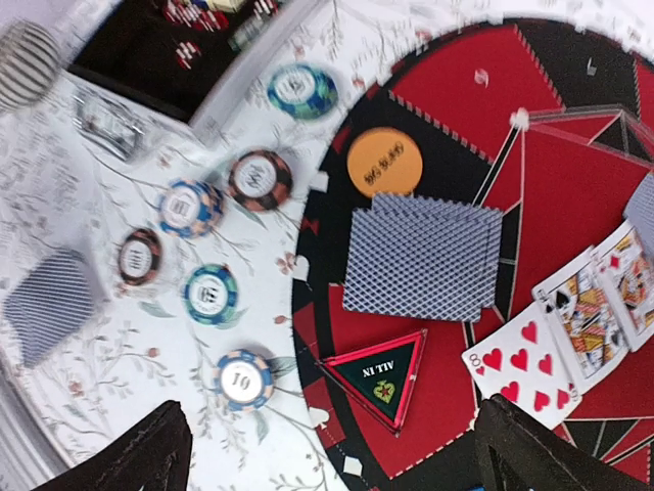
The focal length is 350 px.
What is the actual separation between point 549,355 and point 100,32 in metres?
0.466

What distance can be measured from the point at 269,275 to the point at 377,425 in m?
0.117

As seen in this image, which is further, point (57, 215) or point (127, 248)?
point (57, 215)

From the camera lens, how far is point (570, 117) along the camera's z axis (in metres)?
0.214

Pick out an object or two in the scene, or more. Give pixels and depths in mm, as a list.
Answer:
- orange button (385, 163): 218 mm

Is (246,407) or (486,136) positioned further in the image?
(486,136)

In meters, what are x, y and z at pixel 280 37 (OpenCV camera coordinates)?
(-0.037, -0.160, 0.236)

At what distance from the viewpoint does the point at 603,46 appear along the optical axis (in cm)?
22.1

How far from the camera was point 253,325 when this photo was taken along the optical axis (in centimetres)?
21.6

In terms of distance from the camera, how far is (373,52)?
239 millimetres

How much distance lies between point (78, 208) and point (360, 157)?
9.44 inches

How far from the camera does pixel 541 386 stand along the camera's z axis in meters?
0.184

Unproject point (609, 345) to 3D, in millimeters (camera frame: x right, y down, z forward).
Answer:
(194, 70, 180)

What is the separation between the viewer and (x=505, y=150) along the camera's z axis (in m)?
0.215

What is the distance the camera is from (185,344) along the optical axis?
21.8cm

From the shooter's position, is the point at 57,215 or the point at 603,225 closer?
the point at 603,225

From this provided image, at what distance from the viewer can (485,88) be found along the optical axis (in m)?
0.224

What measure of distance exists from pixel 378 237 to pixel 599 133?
0.202m
